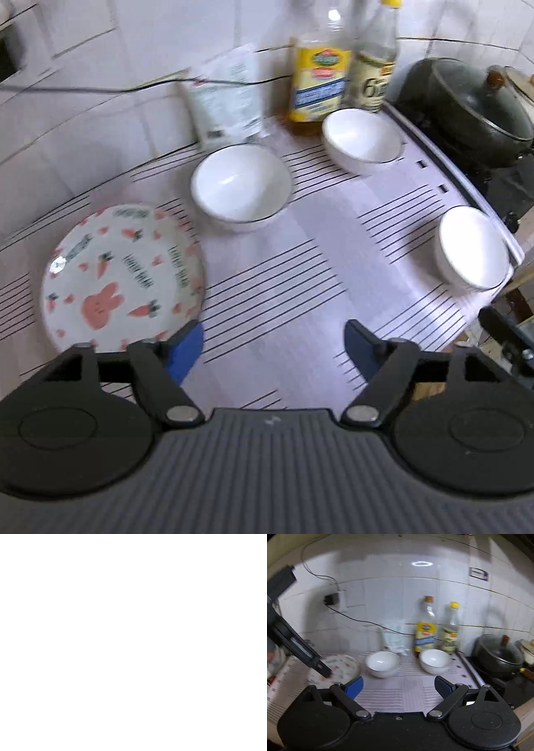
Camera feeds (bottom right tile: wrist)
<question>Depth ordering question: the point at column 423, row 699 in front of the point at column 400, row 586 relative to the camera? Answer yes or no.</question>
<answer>Yes</answer>
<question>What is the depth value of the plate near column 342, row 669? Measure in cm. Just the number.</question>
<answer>42.9</answer>
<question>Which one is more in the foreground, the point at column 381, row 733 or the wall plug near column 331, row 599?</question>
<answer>point at column 381, row 733</answer>
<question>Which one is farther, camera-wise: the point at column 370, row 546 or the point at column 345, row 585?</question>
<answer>point at column 345, row 585</answer>
